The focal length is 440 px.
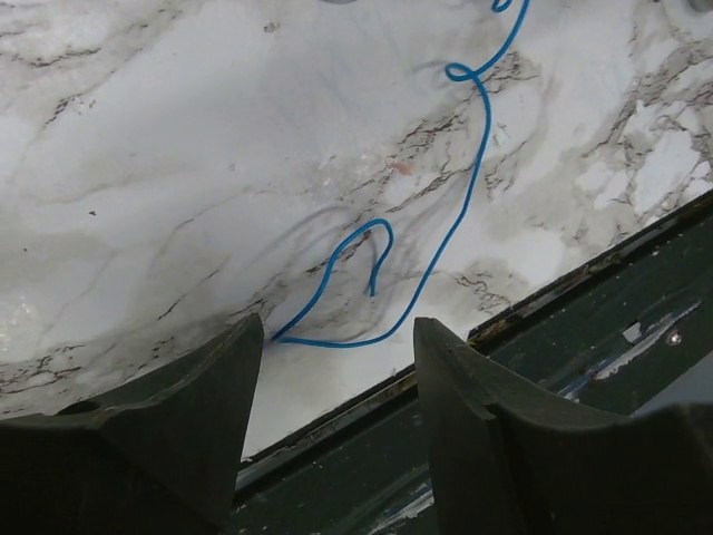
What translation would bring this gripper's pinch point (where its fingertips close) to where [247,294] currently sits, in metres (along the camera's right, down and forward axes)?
(-0.035, -0.011, 0.012)

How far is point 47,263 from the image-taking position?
0.425 ft

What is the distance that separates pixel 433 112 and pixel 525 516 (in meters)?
0.15

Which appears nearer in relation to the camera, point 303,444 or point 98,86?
point 98,86

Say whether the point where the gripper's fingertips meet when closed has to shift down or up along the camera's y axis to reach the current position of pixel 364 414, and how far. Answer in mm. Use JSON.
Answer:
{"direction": "down", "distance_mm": 48}

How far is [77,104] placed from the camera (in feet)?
0.40

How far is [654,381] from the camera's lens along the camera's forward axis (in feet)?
1.03

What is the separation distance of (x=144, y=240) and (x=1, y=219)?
0.04 metres

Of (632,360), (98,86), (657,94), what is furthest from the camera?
(632,360)

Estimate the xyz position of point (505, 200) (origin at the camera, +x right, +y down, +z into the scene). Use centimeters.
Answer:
(6.8, -3.4, 20.2)

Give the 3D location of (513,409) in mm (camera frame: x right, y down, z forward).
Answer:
(25, 22, 70)

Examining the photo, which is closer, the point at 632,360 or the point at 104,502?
the point at 104,502

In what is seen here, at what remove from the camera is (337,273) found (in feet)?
0.57

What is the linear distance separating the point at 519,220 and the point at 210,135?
145 mm

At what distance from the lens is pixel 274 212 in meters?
0.16

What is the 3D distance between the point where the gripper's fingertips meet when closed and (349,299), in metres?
0.03

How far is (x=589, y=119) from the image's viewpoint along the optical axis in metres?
0.21

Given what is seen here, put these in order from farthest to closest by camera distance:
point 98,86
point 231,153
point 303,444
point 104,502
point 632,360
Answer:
point 632,360, point 303,444, point 231,153, point 98,86, point 104,502

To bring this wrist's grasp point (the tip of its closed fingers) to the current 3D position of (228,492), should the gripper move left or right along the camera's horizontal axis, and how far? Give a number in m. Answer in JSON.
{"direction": "left", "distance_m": 0.026}

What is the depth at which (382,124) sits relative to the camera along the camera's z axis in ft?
0.54

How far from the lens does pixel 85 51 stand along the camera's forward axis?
0.12 metres

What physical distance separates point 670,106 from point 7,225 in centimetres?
30.2

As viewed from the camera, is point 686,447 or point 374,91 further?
point 374,91

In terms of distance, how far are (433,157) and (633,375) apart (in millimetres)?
233

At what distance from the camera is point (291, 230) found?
161 millimetres

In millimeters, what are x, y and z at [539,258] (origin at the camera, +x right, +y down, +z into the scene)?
(93, -8, 225)
